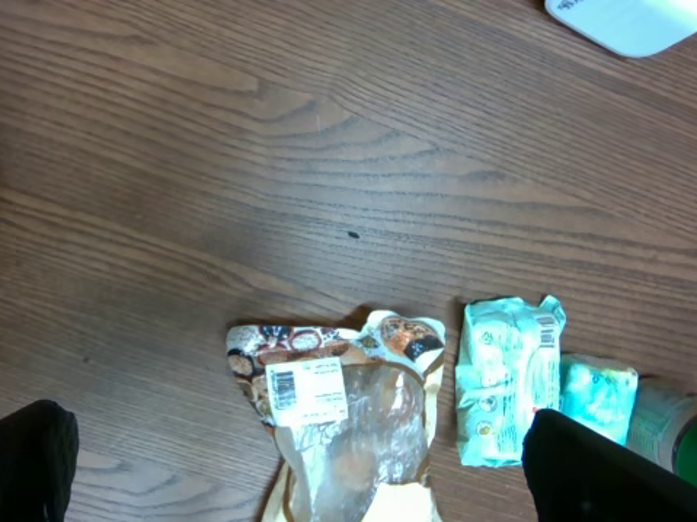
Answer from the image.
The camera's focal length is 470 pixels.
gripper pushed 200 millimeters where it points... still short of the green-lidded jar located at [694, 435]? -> Nope.
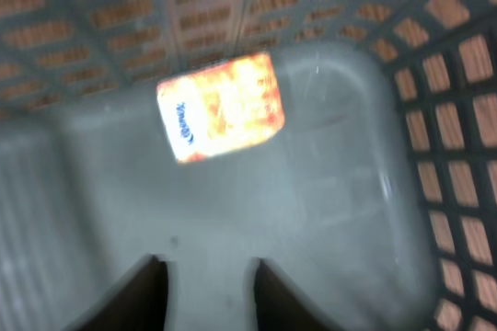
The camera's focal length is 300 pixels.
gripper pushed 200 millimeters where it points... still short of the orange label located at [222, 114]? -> Nope.
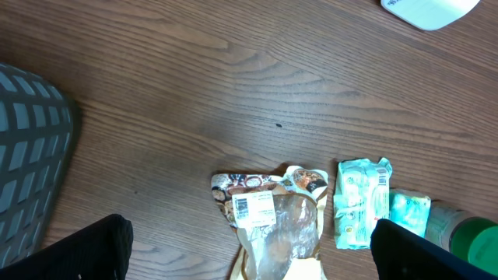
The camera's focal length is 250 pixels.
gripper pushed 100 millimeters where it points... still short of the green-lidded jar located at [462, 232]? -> Yep.
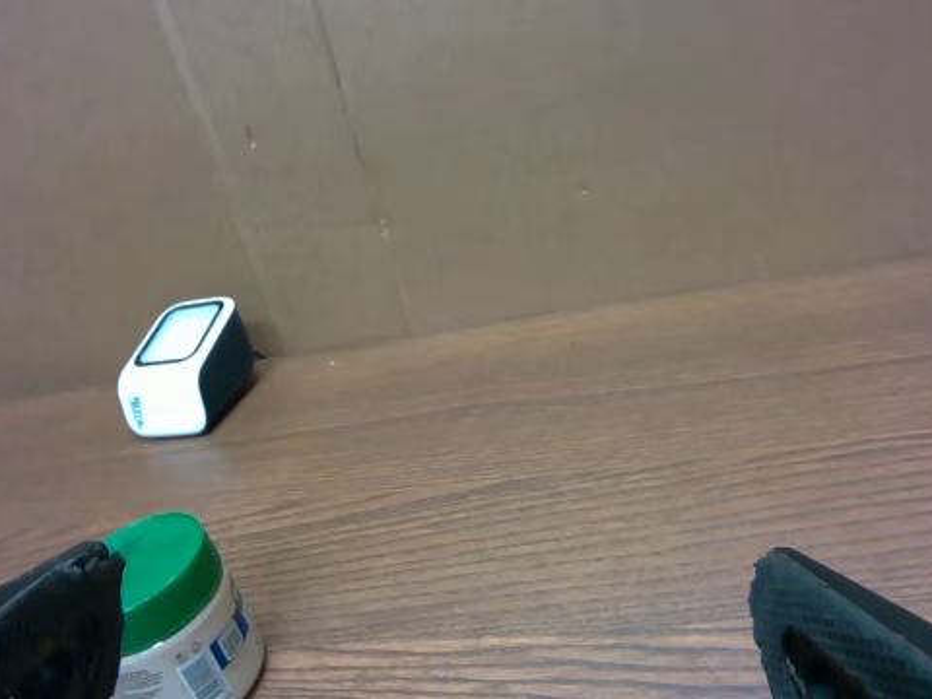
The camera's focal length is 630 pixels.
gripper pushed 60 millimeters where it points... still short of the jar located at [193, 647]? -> Yep.
